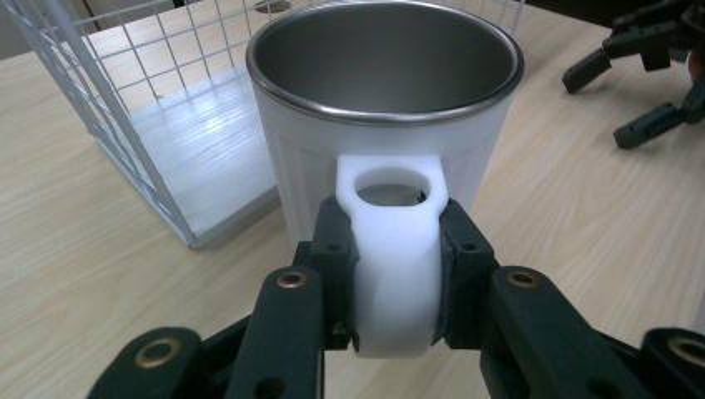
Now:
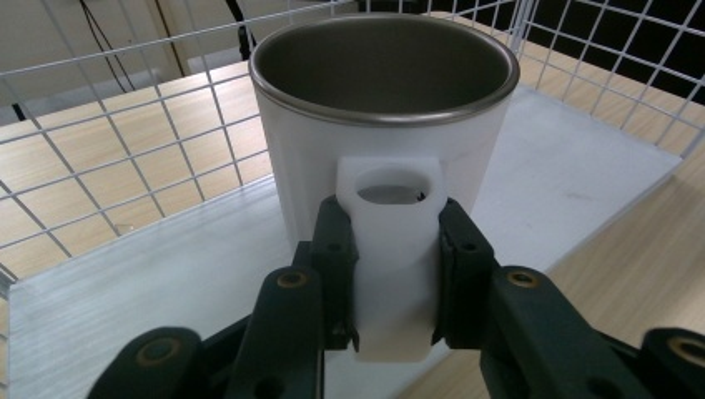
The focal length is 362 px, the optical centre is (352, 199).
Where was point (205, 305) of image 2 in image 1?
[232, 120]
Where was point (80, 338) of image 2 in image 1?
[160, 142]
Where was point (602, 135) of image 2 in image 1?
hidden
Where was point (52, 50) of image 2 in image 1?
out of view
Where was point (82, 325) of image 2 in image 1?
[158, 137]
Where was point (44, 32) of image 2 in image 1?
out of view
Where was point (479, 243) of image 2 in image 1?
on the gripper
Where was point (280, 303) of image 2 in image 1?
on the gripper
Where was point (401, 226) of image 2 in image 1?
moved
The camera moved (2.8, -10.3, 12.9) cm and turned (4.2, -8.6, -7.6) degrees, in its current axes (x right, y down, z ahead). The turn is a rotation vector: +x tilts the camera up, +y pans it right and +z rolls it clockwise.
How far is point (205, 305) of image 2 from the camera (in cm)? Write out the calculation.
Match in image 1: (232, 120)
Lens distortion: small
Corrected for the turn = (232, 120) rotated by (-4.2, 8.6, 7.6) degrees = (300, 139)
Disparity in y = 139 - 305 = -166 px
Pixels from centre = 139 - 199 = -60 px
Depth = (focal length * move down - pixels from centre * move ahead) / disparity = (362 * (-10.3) - (-60) * 12.9) / (-166) = (-3728.6 - (-774)) / (-166) = -2954.6 / (-166) = 17.8 cm
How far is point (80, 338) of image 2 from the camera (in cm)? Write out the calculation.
Match in image 1: (160, 142)
Lens distortion: small
Corrected for the turn = (160, 142) rotated by (-4.2, 8.6, 7.6) degrees = (233, 152)
Disparity in y = 152 - 338 = -186 px
Pixels from centre = 152 - 199 = -47 px
Depth = (focal length * move down - pixels from centre * move ahead) / disparity = (362 * (-10.3) - (-47) * 12.9) / (-186) = (-3728.6 - (-606.3)) / (-186) = -3122.3 / (-186) = 16.8 cm
